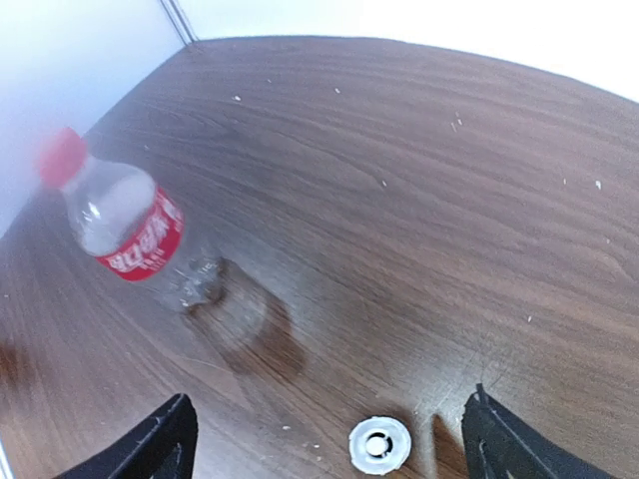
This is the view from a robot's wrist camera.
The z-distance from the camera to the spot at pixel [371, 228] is 245 mm.
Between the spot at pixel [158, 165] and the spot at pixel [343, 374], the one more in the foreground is the spot at pixel [343, 374].
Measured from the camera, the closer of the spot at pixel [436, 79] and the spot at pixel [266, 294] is the spot at pixel [266, 294].
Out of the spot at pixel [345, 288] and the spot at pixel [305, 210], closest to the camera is the spot at pixel [345, 288].
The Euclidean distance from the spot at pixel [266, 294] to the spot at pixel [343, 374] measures 81 mm.
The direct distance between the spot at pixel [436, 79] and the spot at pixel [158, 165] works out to 338 mm.
